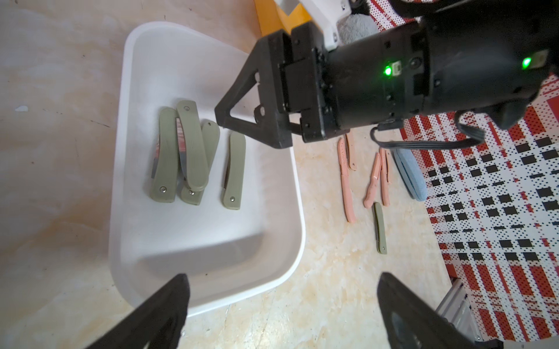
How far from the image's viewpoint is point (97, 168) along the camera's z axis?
177mm

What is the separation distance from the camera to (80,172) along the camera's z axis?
0.17 metres

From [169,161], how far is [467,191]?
30.68 inches

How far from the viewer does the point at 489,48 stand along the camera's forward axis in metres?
0.09

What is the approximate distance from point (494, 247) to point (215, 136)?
777 mm

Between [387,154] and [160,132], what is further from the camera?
[387,154]

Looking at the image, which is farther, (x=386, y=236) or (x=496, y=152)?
(x=496, y=152)

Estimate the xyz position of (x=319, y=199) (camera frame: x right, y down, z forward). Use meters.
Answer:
(0.066, 0.044, 0.337)

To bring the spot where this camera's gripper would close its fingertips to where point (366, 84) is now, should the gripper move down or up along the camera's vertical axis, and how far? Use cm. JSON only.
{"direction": "up", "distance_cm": 10.2}

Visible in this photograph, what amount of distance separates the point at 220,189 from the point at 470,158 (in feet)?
2.38

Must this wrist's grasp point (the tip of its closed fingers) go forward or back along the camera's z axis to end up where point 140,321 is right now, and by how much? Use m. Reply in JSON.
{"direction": "back", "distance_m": 0.030}

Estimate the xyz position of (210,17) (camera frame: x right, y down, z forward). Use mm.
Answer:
(-111, -229, 307)

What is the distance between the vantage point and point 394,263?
41.6cm

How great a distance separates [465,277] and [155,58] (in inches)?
35.28

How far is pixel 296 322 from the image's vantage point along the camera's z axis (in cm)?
24.9

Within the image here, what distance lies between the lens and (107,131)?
0.619 ft

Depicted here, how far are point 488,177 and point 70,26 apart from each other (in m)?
0.89

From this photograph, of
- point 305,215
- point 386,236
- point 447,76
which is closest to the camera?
point 447,76

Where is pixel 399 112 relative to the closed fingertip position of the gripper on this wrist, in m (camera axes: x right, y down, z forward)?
(0.073, -0.085, 0.025)

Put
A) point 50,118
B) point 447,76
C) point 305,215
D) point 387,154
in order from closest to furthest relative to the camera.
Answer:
1. point 447,76
2. point 50,118
3. point 305,215
4. point 387,154

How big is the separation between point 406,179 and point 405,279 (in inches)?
9.65

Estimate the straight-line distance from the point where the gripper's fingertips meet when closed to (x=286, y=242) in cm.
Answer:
13.0

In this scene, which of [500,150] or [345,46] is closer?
[345,46]

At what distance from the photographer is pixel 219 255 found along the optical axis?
0.712ft

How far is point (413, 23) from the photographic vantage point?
113 mm

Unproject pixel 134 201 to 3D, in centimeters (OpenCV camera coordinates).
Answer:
(-14.0, 2.6, 18.5)

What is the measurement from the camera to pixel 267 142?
139 mm
